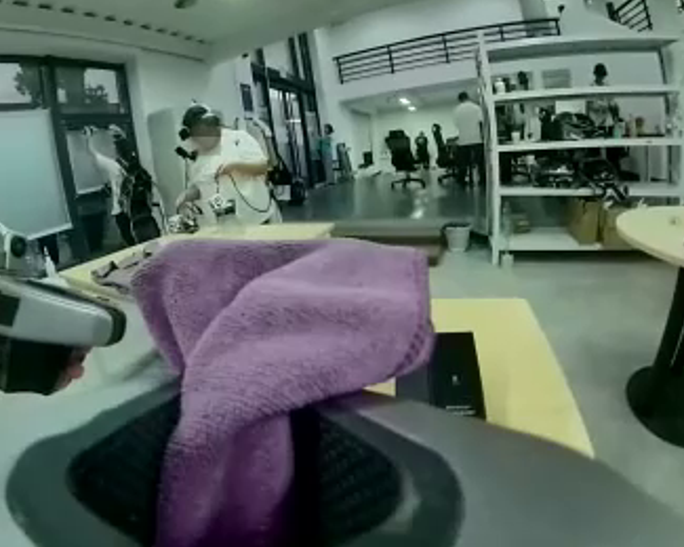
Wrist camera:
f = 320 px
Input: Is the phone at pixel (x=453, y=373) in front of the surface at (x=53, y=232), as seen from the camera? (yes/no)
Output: yes
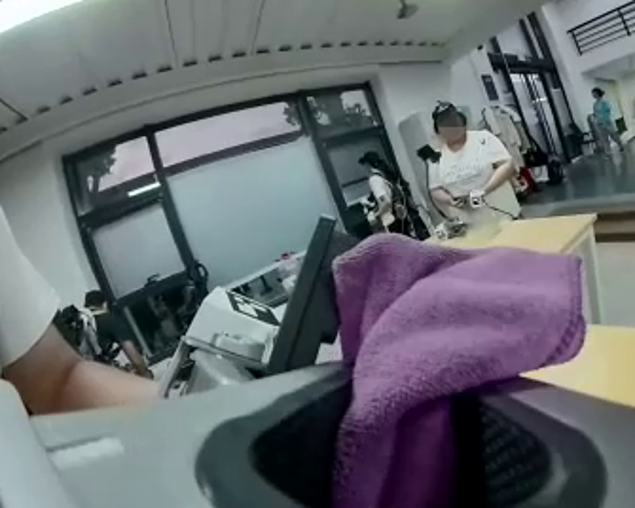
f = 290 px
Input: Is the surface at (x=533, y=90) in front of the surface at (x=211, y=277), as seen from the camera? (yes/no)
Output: no
